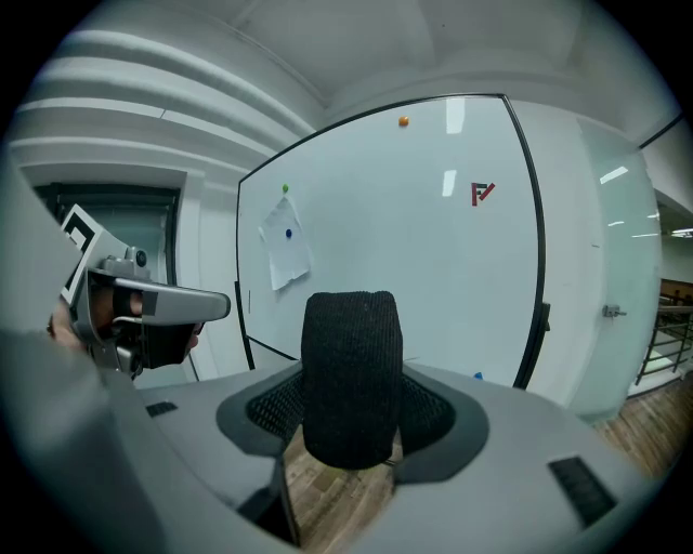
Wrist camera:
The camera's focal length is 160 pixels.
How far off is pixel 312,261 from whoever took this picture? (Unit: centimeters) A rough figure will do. Approximately 54 cm.
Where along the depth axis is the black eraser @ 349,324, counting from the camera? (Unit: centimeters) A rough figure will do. Approximately 9 cm.
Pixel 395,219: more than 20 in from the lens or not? No.
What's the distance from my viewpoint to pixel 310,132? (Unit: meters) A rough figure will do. Approximately 0.78 m.
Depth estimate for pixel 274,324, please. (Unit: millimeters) Approximately 676 mm.
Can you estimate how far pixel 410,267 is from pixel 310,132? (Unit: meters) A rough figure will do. Approximately 1.02 m.
